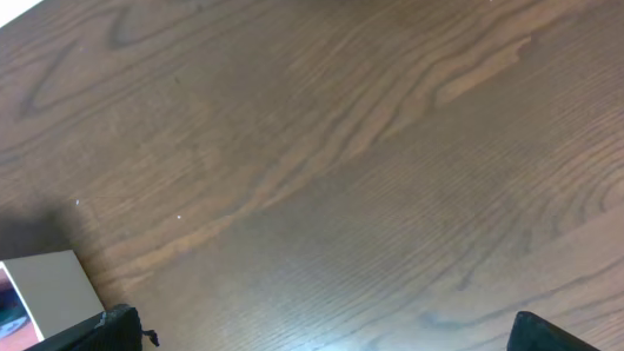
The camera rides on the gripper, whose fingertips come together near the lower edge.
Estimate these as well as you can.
Operator: Measure how far the box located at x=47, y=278 is from the gripper's fingertips. Measure in mm. Roughly is fine.
Robot: 401 millimeters
